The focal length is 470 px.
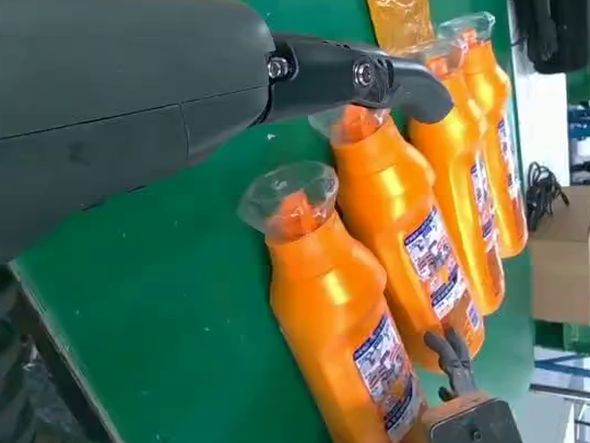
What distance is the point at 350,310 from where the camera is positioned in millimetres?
290

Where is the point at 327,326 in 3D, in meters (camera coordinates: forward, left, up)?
(0.290, -0.020, -0.065)

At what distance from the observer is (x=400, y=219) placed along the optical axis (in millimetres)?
334

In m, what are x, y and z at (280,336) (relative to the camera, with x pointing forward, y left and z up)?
(0.325, 0.010, -0.080)

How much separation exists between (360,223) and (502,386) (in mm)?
604

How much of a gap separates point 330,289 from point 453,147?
0.215m

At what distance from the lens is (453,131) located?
0.420 m

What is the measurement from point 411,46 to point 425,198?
0.630ft

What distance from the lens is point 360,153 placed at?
1.053 feet

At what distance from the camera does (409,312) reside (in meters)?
0.367

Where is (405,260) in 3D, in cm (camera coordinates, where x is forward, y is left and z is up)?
(34.7, -8.4, -3.0)

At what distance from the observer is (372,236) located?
342mm

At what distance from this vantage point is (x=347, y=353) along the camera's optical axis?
29.8cm

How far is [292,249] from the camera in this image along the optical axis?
0.281 m

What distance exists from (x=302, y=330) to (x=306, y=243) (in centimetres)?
5.9

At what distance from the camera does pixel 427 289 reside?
0.363m
